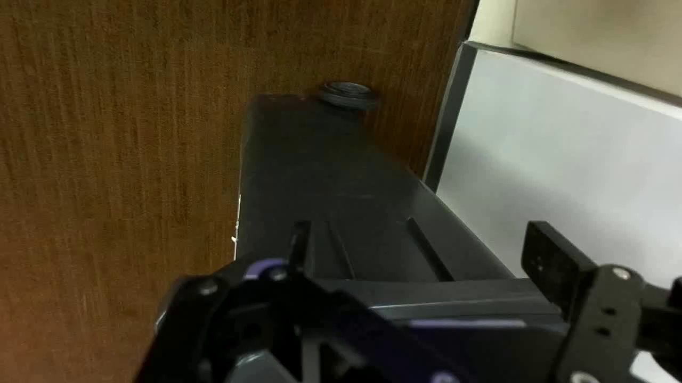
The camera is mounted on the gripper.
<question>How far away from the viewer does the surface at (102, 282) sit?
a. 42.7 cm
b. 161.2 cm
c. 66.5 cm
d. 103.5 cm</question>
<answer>d</answer>
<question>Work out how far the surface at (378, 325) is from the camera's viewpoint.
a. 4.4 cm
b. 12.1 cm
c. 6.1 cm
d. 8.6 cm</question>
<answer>d</answer>
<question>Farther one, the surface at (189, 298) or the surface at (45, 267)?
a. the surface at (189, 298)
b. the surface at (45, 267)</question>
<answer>b</answer>
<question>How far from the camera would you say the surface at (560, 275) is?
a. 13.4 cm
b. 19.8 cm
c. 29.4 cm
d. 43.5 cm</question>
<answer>a</answer>
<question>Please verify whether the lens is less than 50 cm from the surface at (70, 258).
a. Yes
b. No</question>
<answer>b</answer>
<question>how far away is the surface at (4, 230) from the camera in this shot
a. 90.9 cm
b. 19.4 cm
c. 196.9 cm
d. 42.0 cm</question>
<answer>a</answer>
